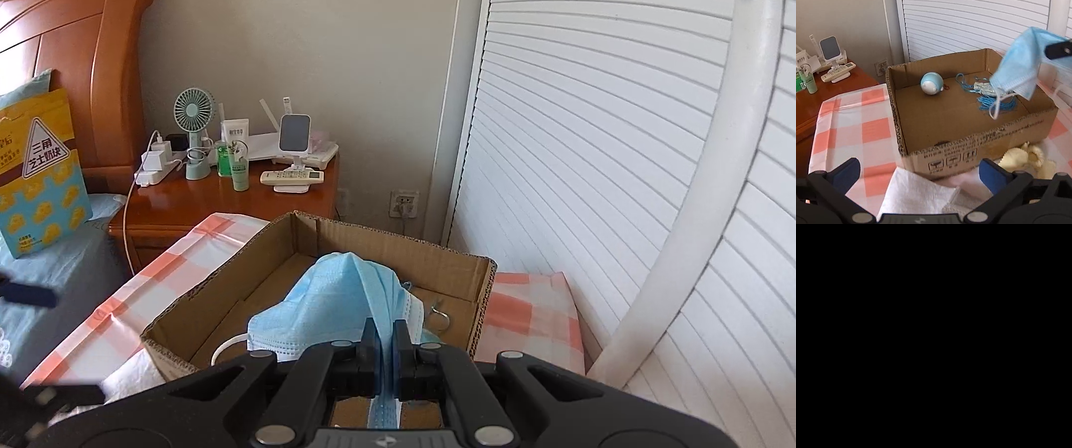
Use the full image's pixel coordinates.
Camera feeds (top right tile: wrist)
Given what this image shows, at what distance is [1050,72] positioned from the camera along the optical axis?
448mm

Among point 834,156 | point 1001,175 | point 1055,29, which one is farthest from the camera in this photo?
point 1055,29

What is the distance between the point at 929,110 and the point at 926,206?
0.187 metres

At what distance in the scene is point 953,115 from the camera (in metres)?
0.364

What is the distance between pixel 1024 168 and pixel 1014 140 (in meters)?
0.044

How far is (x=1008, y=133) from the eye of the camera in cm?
25.5

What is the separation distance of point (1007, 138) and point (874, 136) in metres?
0.233

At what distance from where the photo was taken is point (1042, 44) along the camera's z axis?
0.645 ft

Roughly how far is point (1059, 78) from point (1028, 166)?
31.1 cm

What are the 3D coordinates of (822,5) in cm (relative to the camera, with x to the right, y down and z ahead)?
(-47.5, -47.2, 66.2)

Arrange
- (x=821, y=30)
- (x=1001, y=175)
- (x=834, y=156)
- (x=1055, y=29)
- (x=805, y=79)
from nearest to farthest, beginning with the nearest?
(x=1001, y=175) → (x=834, y=156) → (x=1055, y=29) → (x=805, y=79) → (x=821, y=30)

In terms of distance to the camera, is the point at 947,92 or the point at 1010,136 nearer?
the point at 1010,136

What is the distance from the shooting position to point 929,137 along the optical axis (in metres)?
0.324

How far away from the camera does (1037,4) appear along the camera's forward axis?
41.2cm

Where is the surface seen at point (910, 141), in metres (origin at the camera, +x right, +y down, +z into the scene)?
(-0.038, 0.048, 0.318)

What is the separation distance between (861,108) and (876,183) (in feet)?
0.638

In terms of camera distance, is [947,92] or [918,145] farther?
[947,92]

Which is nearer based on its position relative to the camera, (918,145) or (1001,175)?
(1001,175)

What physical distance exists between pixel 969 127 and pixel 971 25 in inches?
17.51

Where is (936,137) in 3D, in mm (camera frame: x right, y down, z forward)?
(5, 43, 324)

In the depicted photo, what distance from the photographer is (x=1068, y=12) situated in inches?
12.97

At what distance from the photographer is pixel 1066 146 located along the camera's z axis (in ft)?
0.975

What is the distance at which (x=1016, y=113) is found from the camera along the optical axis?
0.349m
